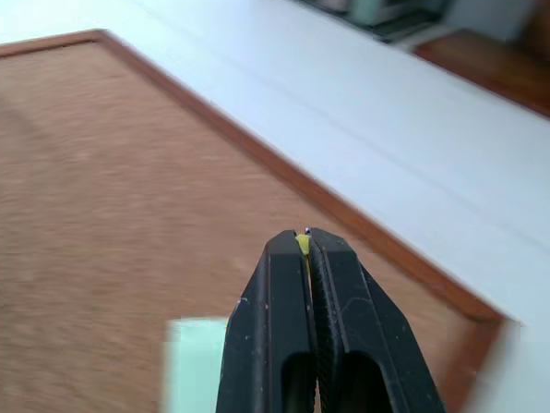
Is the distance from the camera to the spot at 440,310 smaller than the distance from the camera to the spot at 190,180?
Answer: Yes
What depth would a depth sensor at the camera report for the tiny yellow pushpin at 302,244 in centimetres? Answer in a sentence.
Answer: Looking through the camera, the tiny yellow pushpin at 302,244 is about 9.0 centimeters away.
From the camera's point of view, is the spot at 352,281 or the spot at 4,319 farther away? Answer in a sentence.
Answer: Between the spot at 4,319 and the spot at 352,281, the greater distance from the camera belongs to the spot at 4,319.
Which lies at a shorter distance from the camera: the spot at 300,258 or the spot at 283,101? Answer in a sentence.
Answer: Measured from the camera, the closer of the spot at 300,258 and the spot at 283,101 is the spot at 300,258.
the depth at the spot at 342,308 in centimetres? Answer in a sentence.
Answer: The spot at 342,308 appears at a camera distance of 6.6 centimeters.
